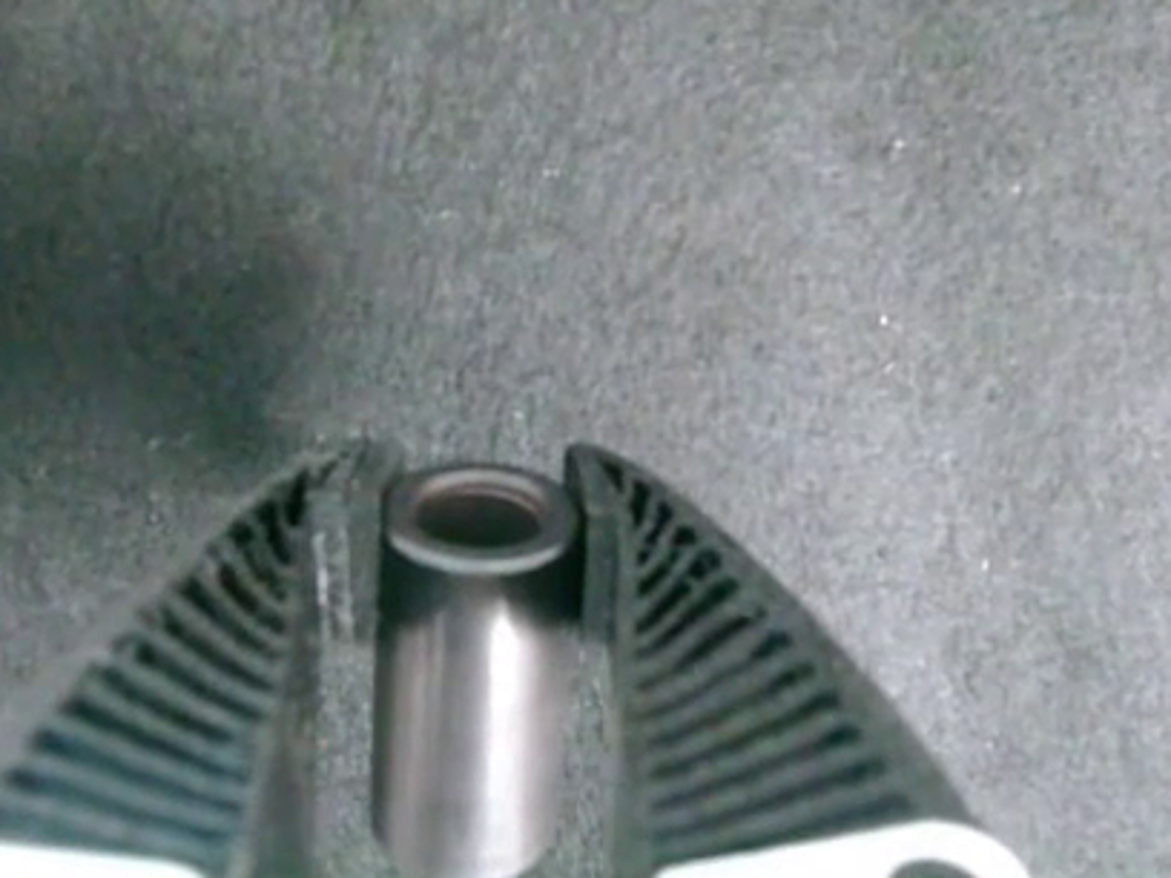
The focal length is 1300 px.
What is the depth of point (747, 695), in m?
0.095
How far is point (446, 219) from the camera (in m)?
0.175
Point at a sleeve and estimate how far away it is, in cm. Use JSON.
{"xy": [472, 687], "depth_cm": 11.8}
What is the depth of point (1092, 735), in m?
0.180
